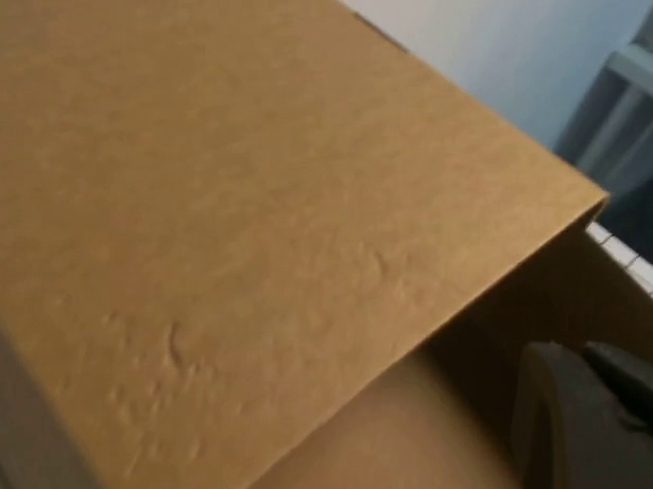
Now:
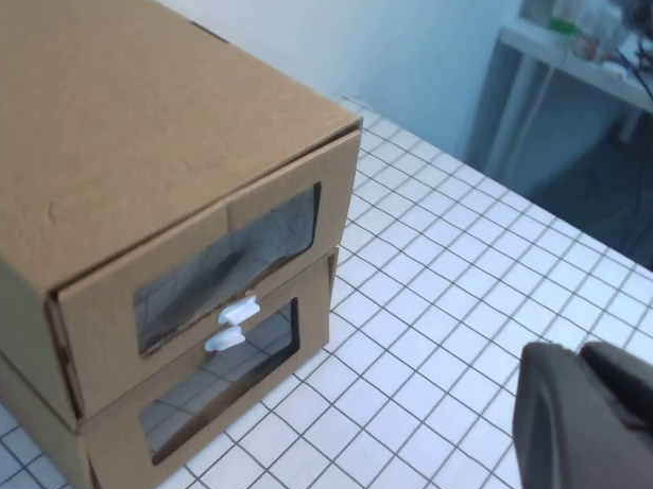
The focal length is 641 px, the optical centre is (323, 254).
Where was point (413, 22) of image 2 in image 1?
[533, 40]
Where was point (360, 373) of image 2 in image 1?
out of view
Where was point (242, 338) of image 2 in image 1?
out of view
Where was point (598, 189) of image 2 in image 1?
out of view
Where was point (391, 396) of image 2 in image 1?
out of view
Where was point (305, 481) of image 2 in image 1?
out of view
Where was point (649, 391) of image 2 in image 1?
on the gripper
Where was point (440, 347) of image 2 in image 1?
hidden
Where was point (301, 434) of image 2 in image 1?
out of view
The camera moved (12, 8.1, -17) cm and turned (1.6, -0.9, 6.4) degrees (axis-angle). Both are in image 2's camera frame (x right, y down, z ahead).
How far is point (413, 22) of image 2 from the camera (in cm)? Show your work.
In image 1: (533, 40)
Lens distortion: small
With the camera's turn undone = (533, 40) rotated by (-1.6, 0.9, -6.4) degrees = (518, 36)
Disparity in x = 518 − 413 = 105 px
Pixels from centre = 518 − 323 = 195 px
Depth = (focal length × move right − pixels from centre × move ahead) / disparity = (641 × 12 − 195 × (-17)) / 105 = (7692 − (-3315)) / 105 = 11007 / 105 = 104.8 cm
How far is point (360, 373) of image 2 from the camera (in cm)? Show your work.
In image 1: out of view, so can't triangulate
Depth ≈ 65.3 cm
